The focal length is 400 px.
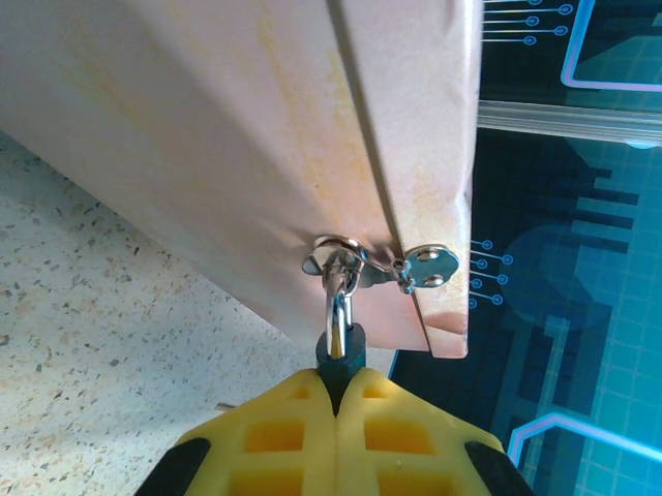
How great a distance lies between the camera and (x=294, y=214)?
9.5 centimetres

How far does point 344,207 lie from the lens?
3.39 inches

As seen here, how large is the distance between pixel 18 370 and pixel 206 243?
0.079m

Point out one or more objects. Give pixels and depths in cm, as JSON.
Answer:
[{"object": "pink box", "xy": [238, 155], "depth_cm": 8.1}, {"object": "padlock", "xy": [341, 357], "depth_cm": 9.1}]

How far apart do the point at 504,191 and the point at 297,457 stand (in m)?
0.769

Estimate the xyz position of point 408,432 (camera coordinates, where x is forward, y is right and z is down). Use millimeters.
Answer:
(70, 13, 32)

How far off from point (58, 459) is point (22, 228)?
0.093 metres

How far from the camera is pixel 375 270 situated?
103 mm

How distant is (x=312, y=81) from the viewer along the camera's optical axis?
0.198 feet

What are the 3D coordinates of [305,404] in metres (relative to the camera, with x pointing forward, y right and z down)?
(0.074, -0.005, 0.029)

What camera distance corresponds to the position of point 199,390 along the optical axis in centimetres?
22.3

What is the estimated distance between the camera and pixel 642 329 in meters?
0.610

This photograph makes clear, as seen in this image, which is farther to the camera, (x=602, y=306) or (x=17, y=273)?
(x=602, y=306)

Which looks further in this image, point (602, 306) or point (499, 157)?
point (499, 157)

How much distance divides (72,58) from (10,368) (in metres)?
0.112

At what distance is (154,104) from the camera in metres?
0.075

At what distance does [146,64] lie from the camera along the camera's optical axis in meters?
0.067

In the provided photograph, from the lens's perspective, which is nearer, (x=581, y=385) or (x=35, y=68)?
(x=35, y=68)
